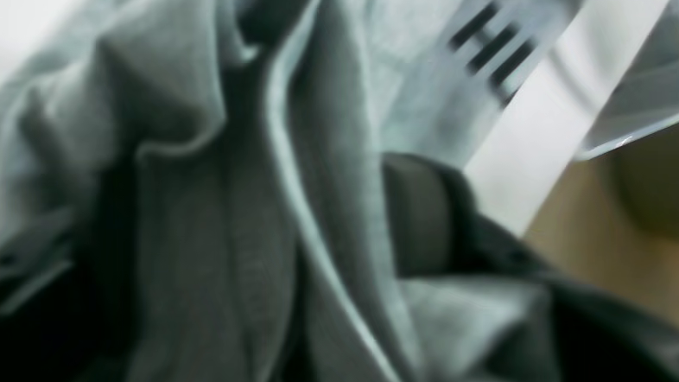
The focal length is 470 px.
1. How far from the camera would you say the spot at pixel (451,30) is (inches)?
9.0 inches
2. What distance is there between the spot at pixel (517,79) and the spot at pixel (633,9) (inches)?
4.3 inches
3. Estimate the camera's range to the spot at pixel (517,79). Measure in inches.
9.9 inches
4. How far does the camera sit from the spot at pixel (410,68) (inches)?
8.6 inches
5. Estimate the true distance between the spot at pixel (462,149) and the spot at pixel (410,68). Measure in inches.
1.8 inches
